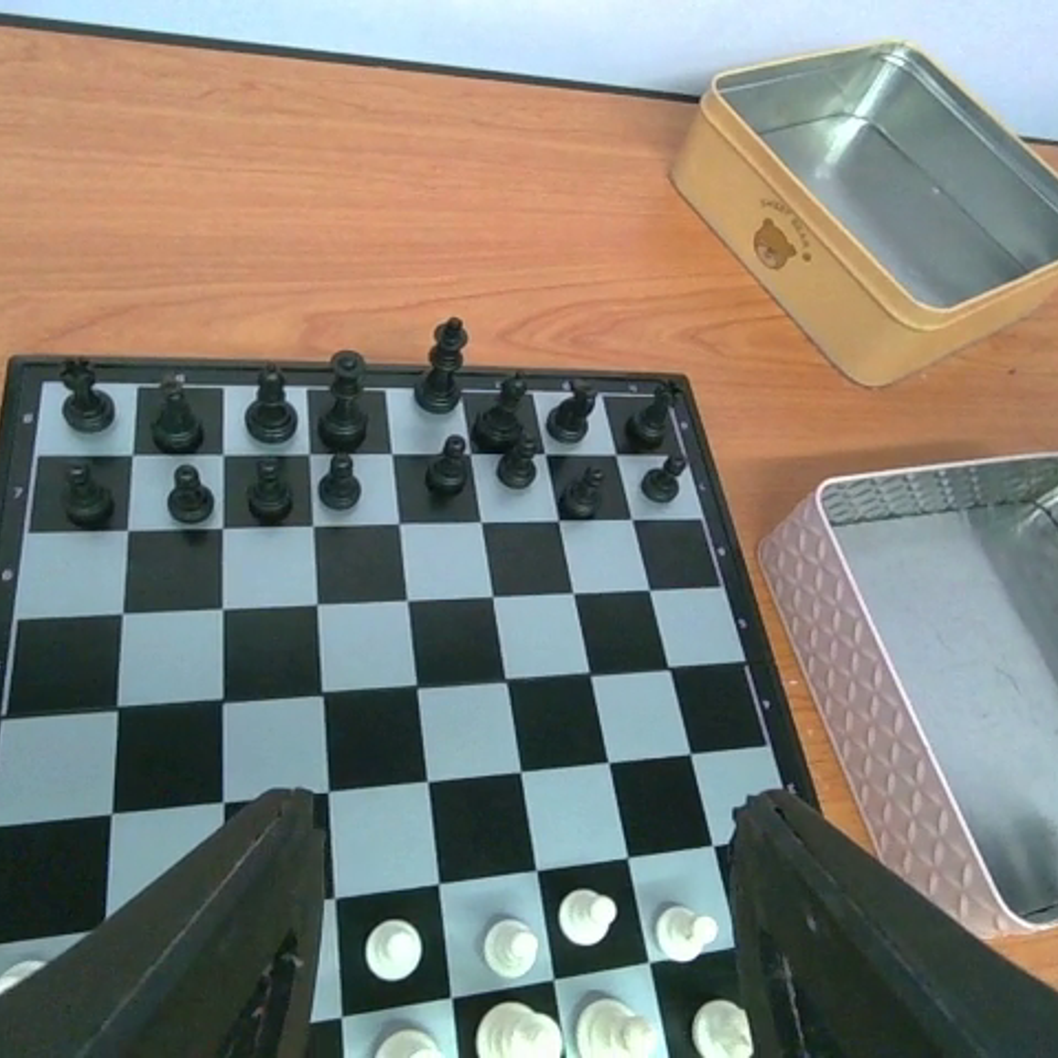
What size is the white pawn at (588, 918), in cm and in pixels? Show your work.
True size ≈ 1.6 cm
Edges: (562, 902), (607, 930)
Size in pixels = sqrt((607 - 562)^2 + (930 - 902)^2) = 53 px
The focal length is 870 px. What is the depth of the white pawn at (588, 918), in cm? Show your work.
Distance = focal length * true size / size in pixels = 870 * 1.6 / 53 = 26.3 cm
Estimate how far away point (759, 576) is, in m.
0.373
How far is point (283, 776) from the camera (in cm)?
27.0
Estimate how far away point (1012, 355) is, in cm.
49.2
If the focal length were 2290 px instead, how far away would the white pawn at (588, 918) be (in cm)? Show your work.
Distance = focal length * true size / size in pixels = 2290 * 1.6 / 53 = 69.1 cm
